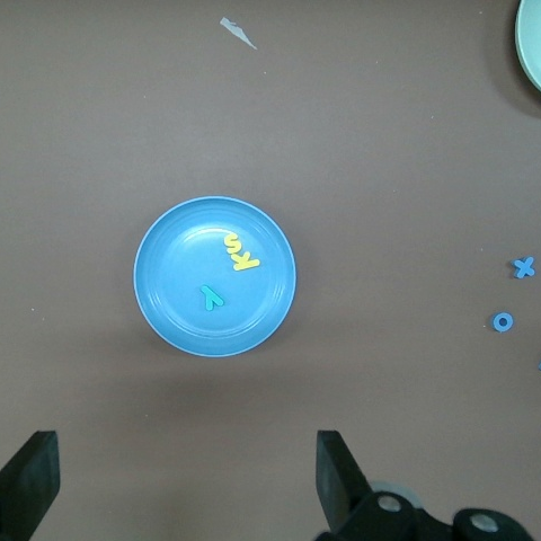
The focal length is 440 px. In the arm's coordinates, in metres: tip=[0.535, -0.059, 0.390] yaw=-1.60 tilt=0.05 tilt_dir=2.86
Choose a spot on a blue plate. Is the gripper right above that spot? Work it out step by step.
Blue plate: at (214, 273)
Going straight down, the gripper lands at: (212, 284)
Gap right in the picture ~ 0.004 m
Gap up in the picture ~ 0.014 m
Picture right, in the arm's axes = (cos(yaw), sin(yaw)) = (cos(-1.60), sin(-1.60)) = (-0.029, -1.000)
Picture up, in the arm's axes = (-sin(yaw), cos(yaw)) = (1.000, -0.029)
Move = gap right * picture right + gap up * picture up = 0.004 * (-0.029, -1.000) + 0.014 * (1.000, -0.029) = (0.014, -0.004) m
New position = tip + move = (0.535, -0.059) + (0.014, -0.004) = (0.549, -0.063) m
Length of the move = sqrt(0.014**2 + (-0.004)**2) = 0.015 m
Lined up (within 0.02 m)? 0.015 < 0.02, so yes
